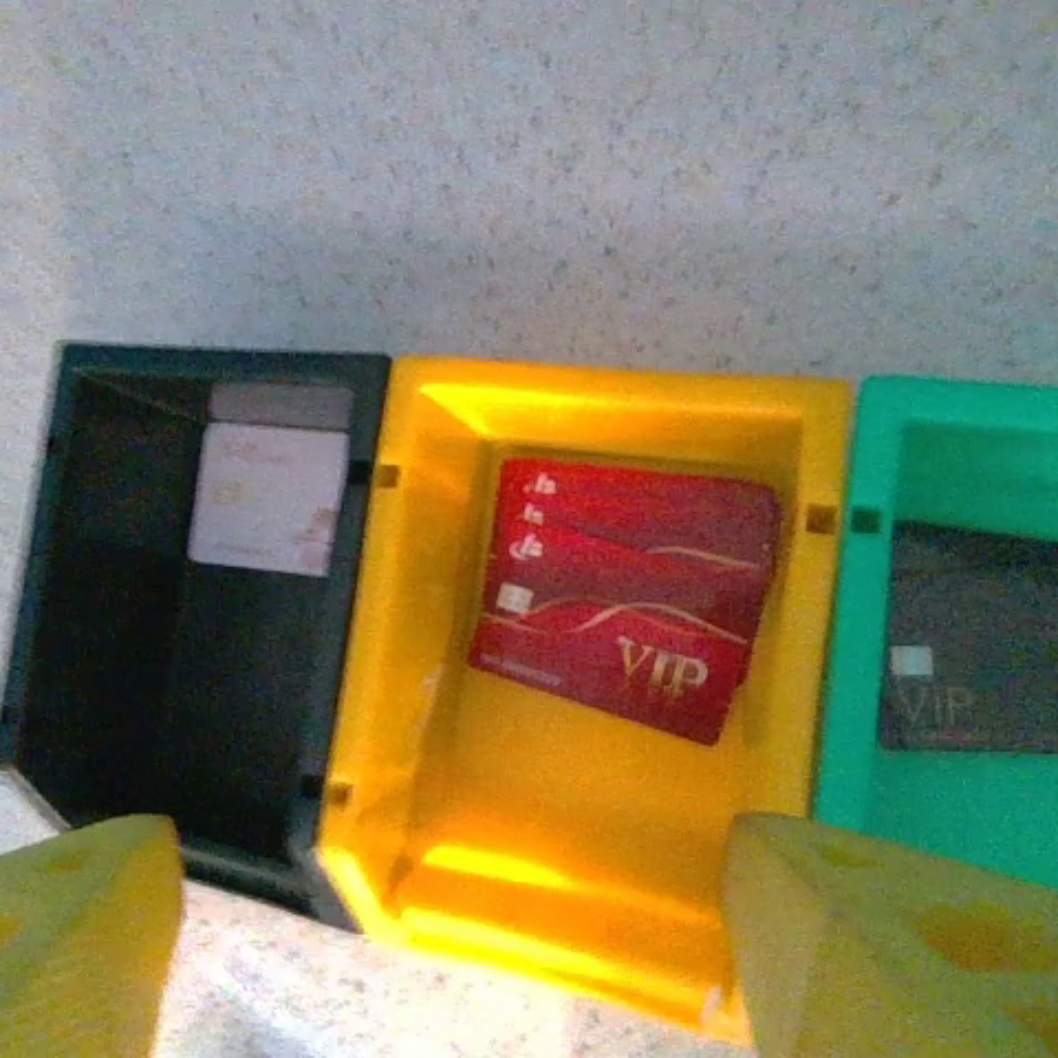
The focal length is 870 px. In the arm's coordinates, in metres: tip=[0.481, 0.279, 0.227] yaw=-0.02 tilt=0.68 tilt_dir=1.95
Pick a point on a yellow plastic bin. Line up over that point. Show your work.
Yellow plastic bin: at (514, 827)
Spot straight below the gripper: (635, 735)
Gap right in the picture ≈ -0.040 m
Gap up in the picture ≈ -0.031 m
Picture right, in the arm's axes = (cos(yaw), sin(yaw)) = (cos(-0.02), sin(-0.02)) = (1.000, -0.020)
Picture up, in the arm's axes = (-sin(yaw), cos(yaw)) = (0.020, 1.000)
Move = gap right × picture right + gap up × picture up = -0.040 × (1.000, -0.020) + (-0.031) × (0.020, 1.000) = (-0.041, -0.030) m
Target = tip + move = (0.481, 0.279) + (-0.041, -0.030) = (0.440, 0.249) m
Length of the move = √((-0.041)² + (-0.030)²) = 0.051 m
Lined up already (within 0.02 m)? 0.051 ≥ 0.02, so no
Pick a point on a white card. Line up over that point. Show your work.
White card: at (270, 479)
Spot straight below the gripper: (635, 735)
Gap right in the picture ≈ -0.134 m
Gap up in the picture ≈ 0.096 m
Picture right, in the arm's axes = (cos(yaw), sin(yaw)) = (cos(-0.02), sin(-0.02)) = (1.000, -0.020)
Picture up, in the arm's axes = (-sin(yaw), cos(yaw)) = (0.020, 1.000)
Move = gap right × picture right + gap up × picture up = -0.134 × (1.000, -0.020) + 0.096 × (0.020, 1.000) = (-0.132, 0.099) m
Target = tip + move = (0.481, 0.279) + (-0.132, 0.099) = (0.349, 0.378) m
Length of the move = √((-0.132)² + 0.099²) = 0.165 m
Lined up already (within 0.02 m)? 0.165 ≥ 0.02, so no
